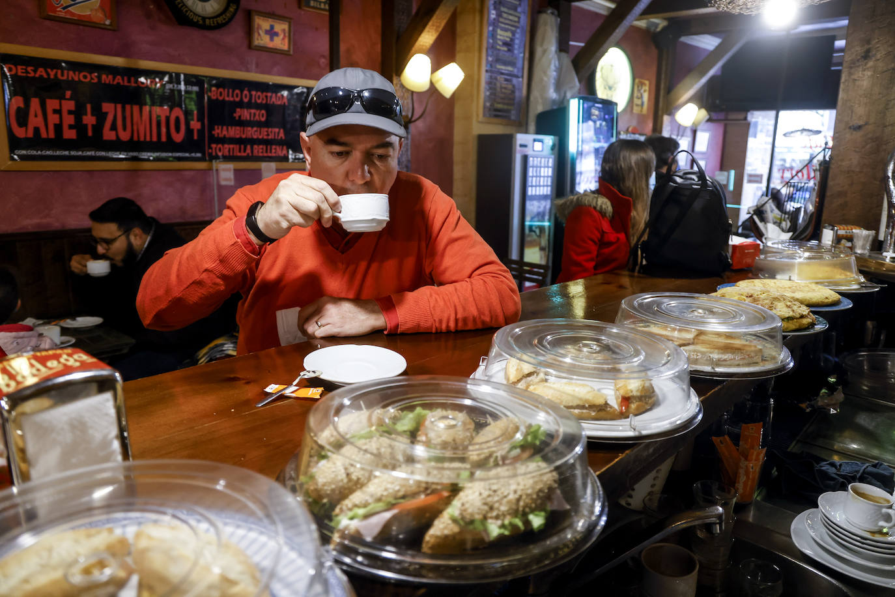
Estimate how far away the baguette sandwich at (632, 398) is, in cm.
112.7
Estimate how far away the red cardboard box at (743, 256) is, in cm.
289.5
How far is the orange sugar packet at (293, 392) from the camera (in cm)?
126.0
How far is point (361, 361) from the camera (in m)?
1.38
